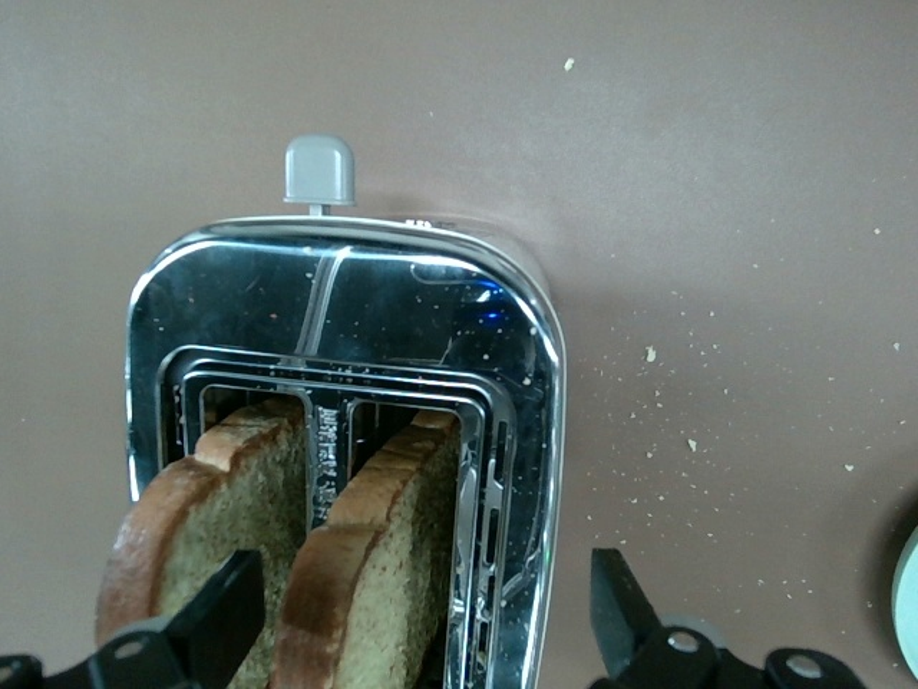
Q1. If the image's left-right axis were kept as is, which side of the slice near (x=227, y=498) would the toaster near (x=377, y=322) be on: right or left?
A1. right

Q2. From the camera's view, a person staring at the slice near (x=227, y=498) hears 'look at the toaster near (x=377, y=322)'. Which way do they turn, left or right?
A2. right

